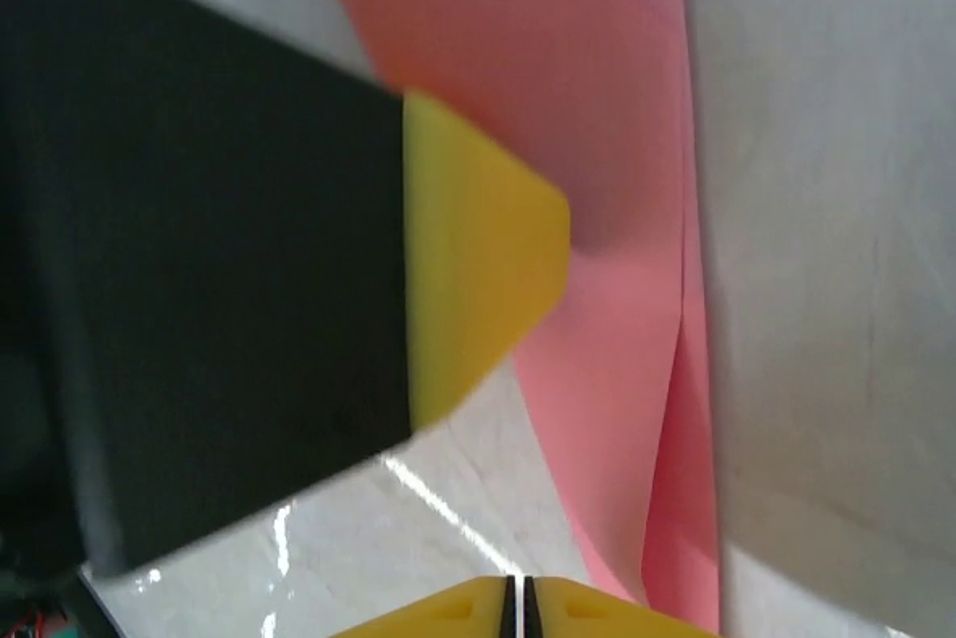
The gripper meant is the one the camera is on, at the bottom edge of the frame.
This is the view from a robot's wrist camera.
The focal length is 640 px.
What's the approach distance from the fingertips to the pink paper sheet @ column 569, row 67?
4.3 centimetres
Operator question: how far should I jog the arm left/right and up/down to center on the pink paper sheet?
0.8 centimetres right, 7.1 centimetres up
